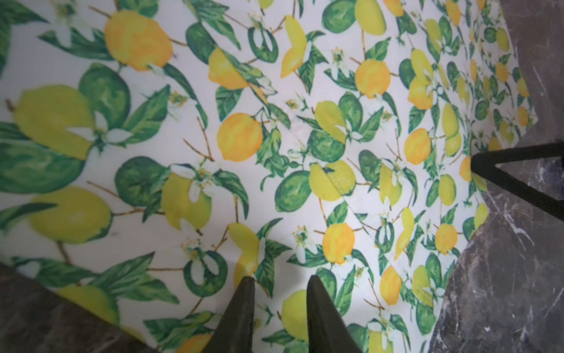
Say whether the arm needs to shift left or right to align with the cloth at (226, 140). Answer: left
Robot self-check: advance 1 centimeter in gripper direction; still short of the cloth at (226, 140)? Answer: yes
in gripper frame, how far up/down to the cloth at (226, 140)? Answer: 5.9 cm up
